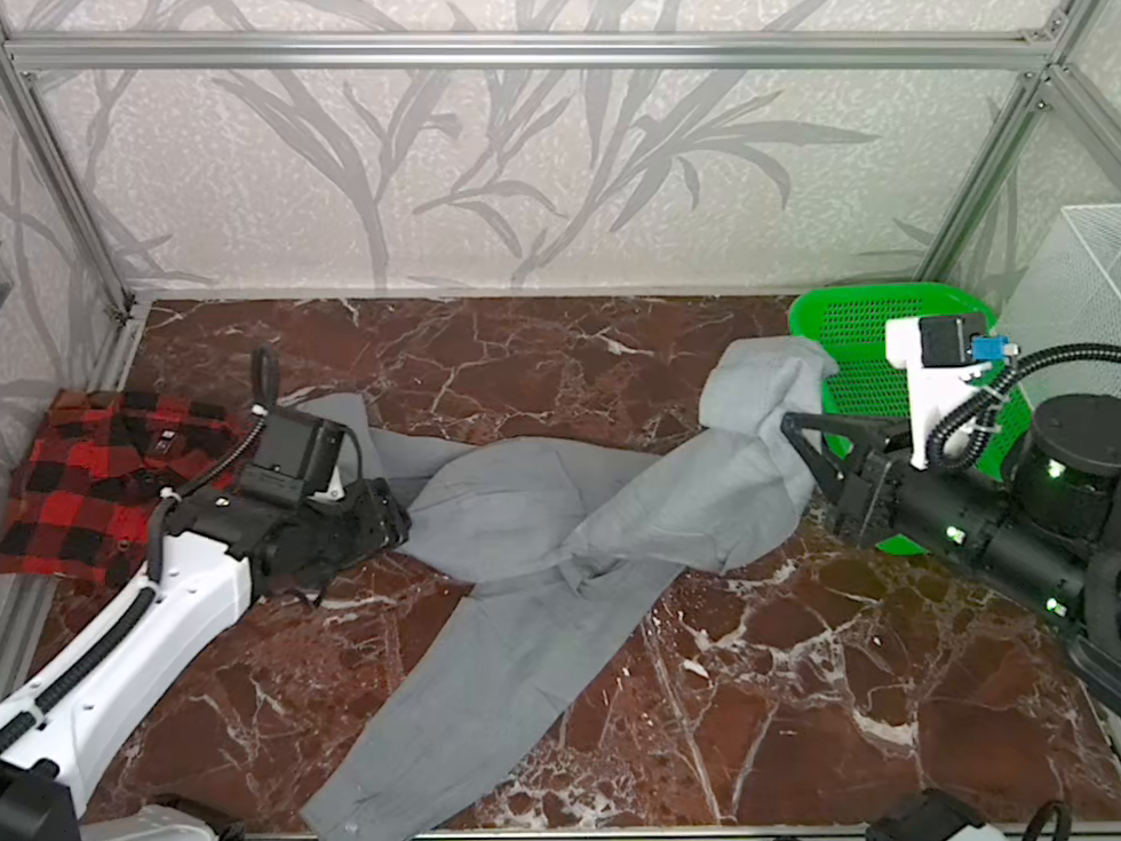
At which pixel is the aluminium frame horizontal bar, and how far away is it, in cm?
(21, 47), 96.4 cm
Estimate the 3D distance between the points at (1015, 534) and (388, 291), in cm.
96.0
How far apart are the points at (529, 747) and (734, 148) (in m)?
0.776
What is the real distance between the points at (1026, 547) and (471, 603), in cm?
59.1
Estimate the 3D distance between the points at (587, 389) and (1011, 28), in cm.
65.5
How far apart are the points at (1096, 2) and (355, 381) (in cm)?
97.0
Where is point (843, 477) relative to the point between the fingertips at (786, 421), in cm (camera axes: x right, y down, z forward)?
2.2, 3.4, -4.4
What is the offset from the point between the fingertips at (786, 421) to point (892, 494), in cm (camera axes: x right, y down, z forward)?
3.3, 3.9, -8.8
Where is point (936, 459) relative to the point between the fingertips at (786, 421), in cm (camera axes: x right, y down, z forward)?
4.9, 1.6, -10.8
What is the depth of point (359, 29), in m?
0.974
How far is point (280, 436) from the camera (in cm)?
66.1
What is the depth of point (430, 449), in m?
1.034
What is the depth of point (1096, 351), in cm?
48.0
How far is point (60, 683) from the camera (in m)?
0.461
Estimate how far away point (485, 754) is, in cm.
83.9
